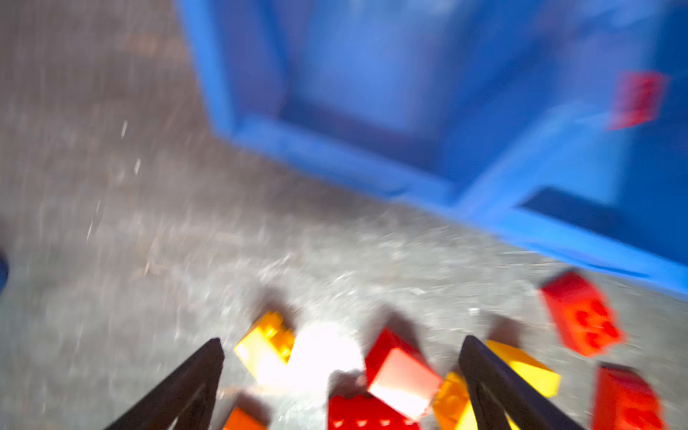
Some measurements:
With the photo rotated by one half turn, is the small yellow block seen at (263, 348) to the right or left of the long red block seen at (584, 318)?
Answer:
right
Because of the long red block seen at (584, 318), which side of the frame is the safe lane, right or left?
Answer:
left
